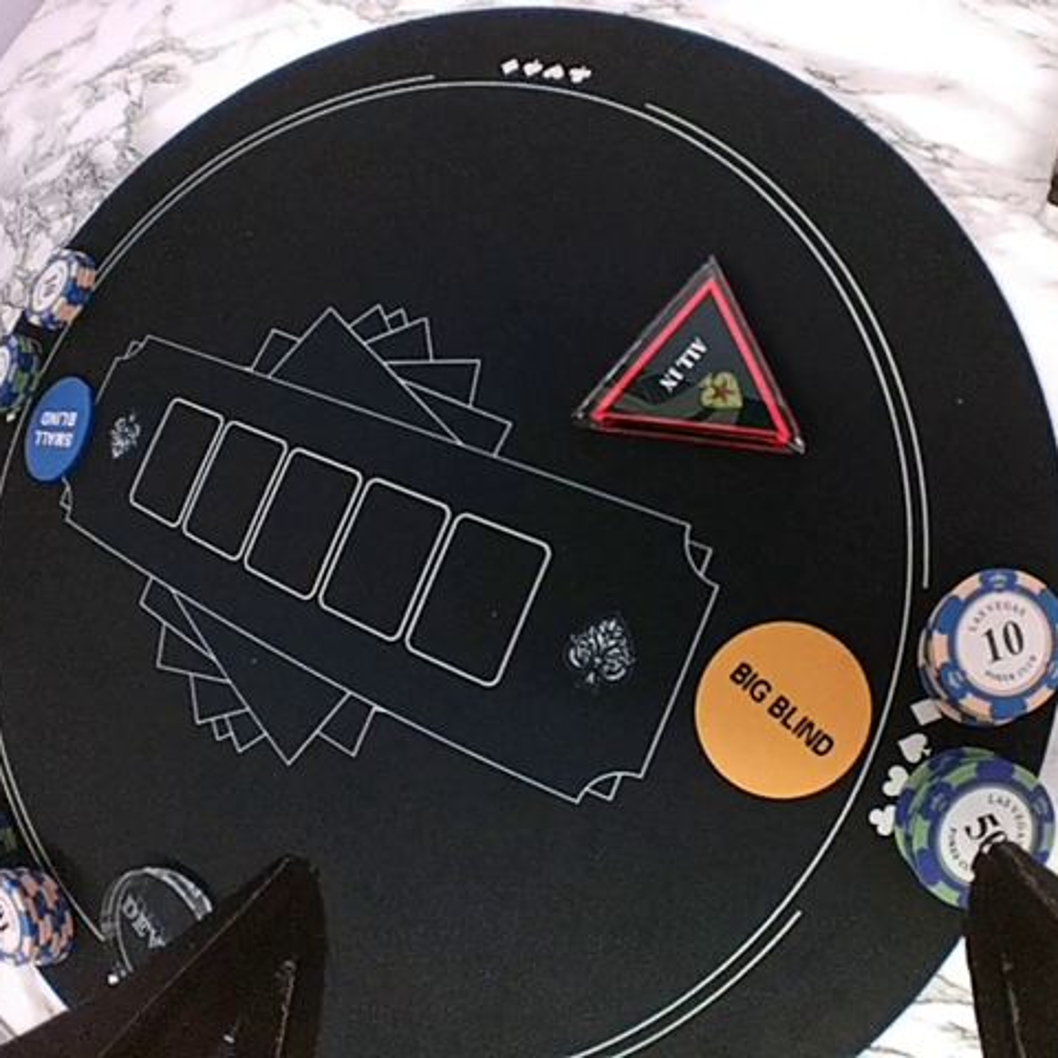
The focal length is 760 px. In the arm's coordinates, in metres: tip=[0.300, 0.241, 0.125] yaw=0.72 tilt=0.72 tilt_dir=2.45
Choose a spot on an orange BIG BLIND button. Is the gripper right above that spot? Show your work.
Orange BIG BLIND button: pixel (783, 710)
Where the gripper would land: (700, 809)
Error right in the image ≈ 0.024 m
Error up in the image ≈ 0.027 m
Image right, in the arm's axes = (cos(yaw), sin(yaw)) = (cos(0.72), sin(0.72)) = (0.752, 0.659)
Image up, in the arm's axes = (-sin(yaw), cos(yaw)) = (-0.659, 0.752)
Move = error right * image right + error up * image up = 0.024 * (0.752, 0.659) + 0.027 * (-0.659, 0.752) = (0.000, 0.036) m
Target = tip + move = (0.300, 0.241) + (0.000, 0.036) = (0.300, 0.277) m
Distance to move = sqrt(0.000^2 + 0.036^2) = 0.036 m
Lined up (within 0.02 m)? 0.036 >= 0.02, so no
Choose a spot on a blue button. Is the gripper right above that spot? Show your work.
Blue button: pixel (58, 430)
Where the gripper would land: (700, 809)
Error right in the image ≈ -0.276 m
Error up in the image ≈ 0.136 m
Image right, in the arm's axes = (cos(yaw), sin(yaw)) = (cos(0.72), sin(0.72)) = (0.752, 0.659)
Image up, in the arm's axes = (-sin(yaw), cos(yaw)) = (-0.659, 0.752)
Move = error right * image right + error up * image up = -0.276 * (0.752, 0.659) + 0.136 * (-0.659, 0.752) = (-0.297, -0.080) m
Target = tip + move = (0.300, 0.241) + (-0.297, -0.080) = (0.003, 0.161) m
Distance to move = sqrt((-0.297)^2 + (-0.080)^2) = 0.308 m
Lined up (within 0.02 m)? 0.308 >= 0.02, so no
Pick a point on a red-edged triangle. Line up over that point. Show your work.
Red-edged triangle: pixel (695, 380)
Where the gripper would land: (700, 809)
Error right in the image ≈ 0.002 m
Error up in the image ≈ 0.125 m
Image right, in the arm's axes = (cos(yaw), sin(yaw)) = (cos(0.72), sin(0.72)) = (0.752, 0.659)
Image up, in the arm's axes = (-sin(yaw), cos(yaw)) = (-0.659, 0.752)
Move = error right * image right + error up * image up = 0.002 * (0.752, 0.659) + 0.125 * (-0.659, 0.752) = (-0.081, 0.095) m
Target = tip + move = (0.300, 0.241) + (-0.081, 0.095) = (0.219, 0.336) m
Distance to move = sqrt((-0.081)^2 + 0.095^2) = 0.125 m
Lined up before the move (within 0.02 m)? 0.125 >= 0.02, so no
